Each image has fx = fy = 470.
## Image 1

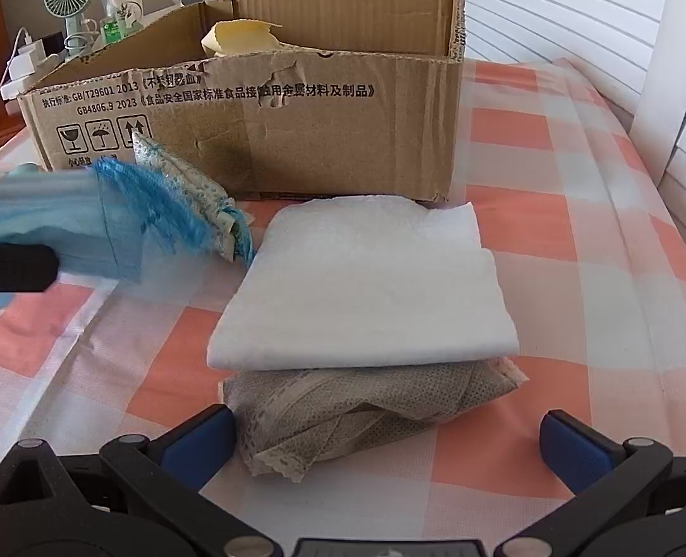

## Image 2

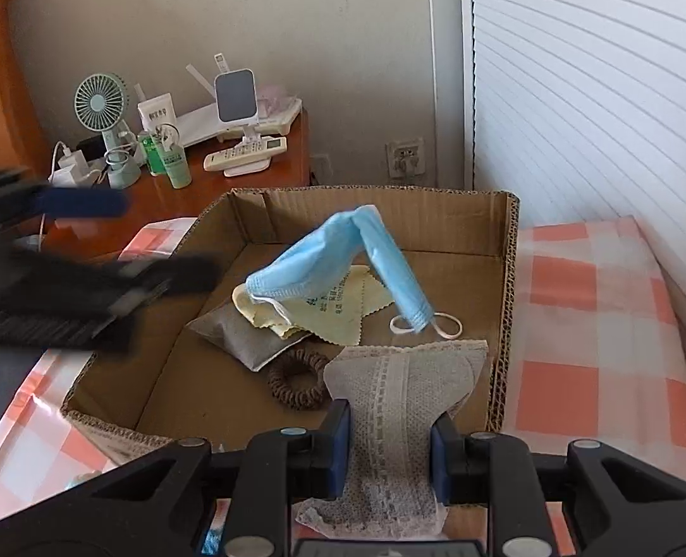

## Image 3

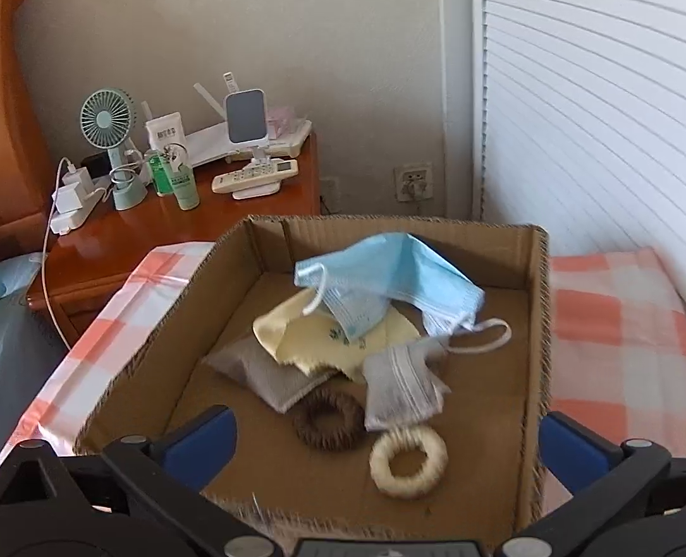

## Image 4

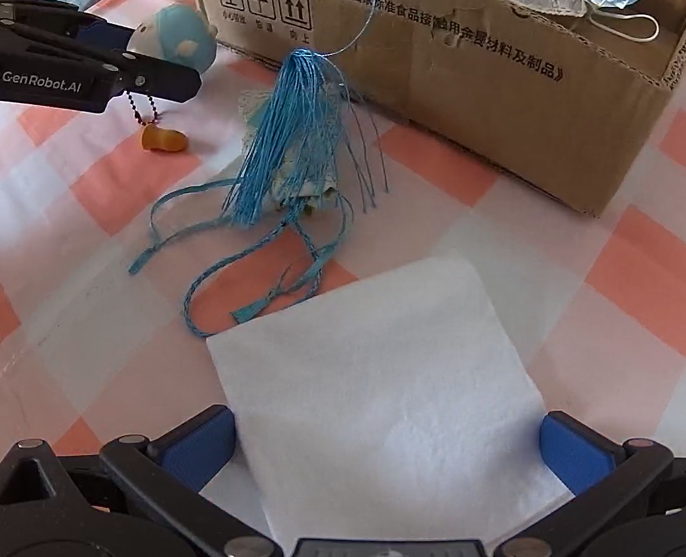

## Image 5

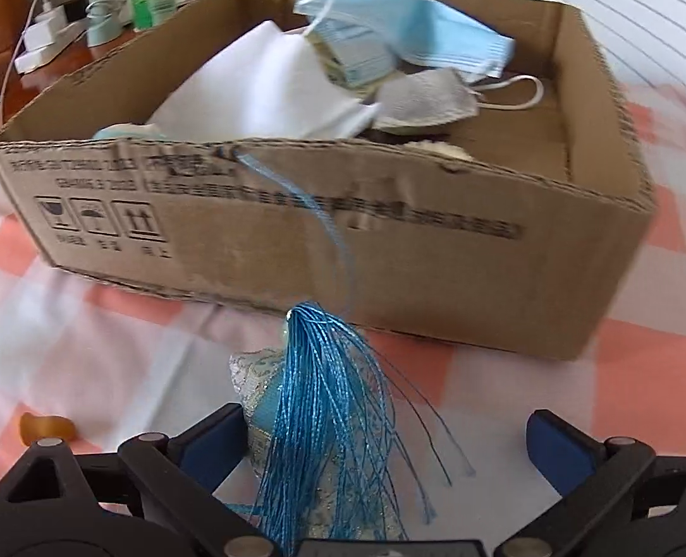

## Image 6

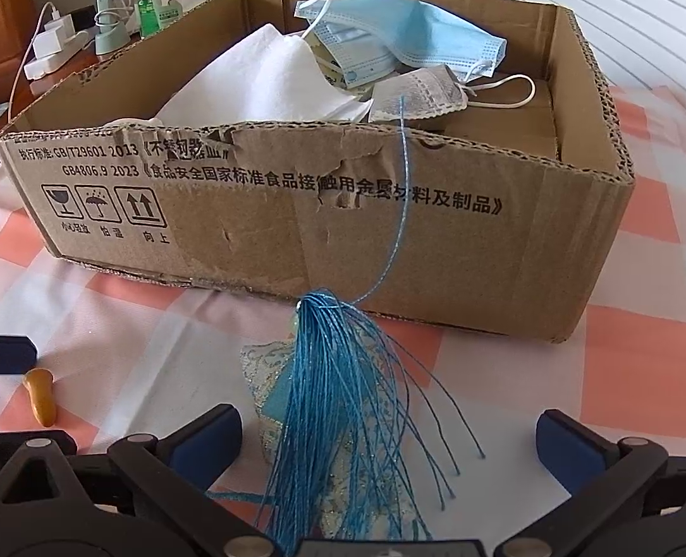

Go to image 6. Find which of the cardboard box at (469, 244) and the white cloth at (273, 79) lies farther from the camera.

The white cloth.

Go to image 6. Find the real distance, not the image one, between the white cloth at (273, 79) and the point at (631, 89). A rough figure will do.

33 cm.

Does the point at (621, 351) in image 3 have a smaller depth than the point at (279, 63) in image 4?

No.

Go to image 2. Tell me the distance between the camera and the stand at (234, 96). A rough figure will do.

68 cm.

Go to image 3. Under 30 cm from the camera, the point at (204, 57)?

No.

